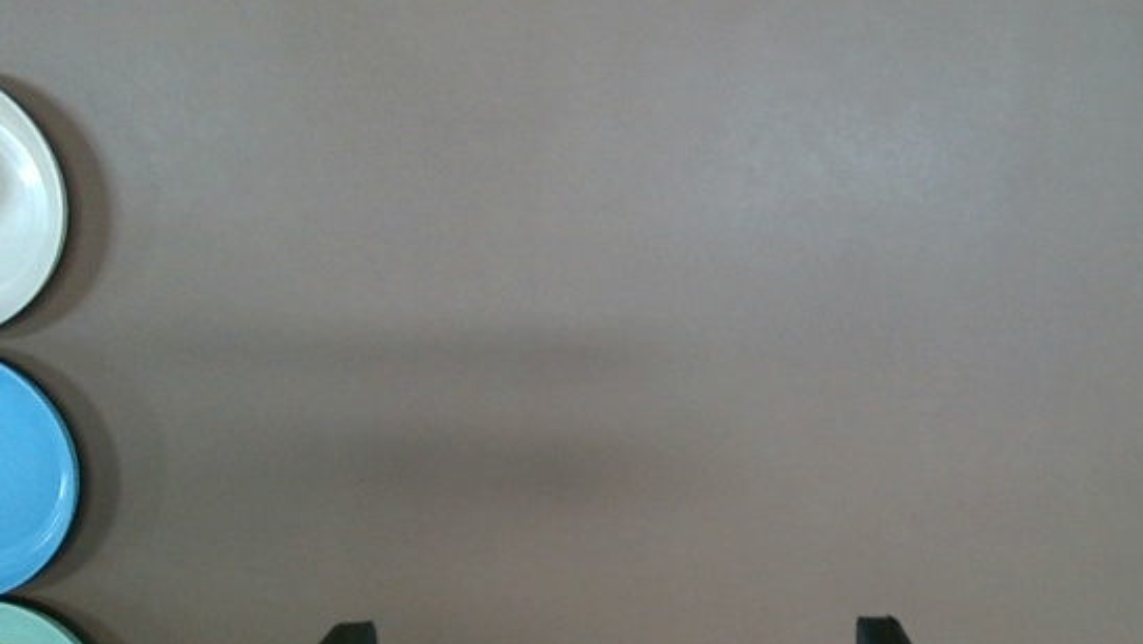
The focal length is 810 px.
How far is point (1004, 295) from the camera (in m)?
0.58
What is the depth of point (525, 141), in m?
0.57
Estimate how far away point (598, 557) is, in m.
0.61
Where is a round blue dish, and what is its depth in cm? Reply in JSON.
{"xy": [38, 463], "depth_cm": 60.0}
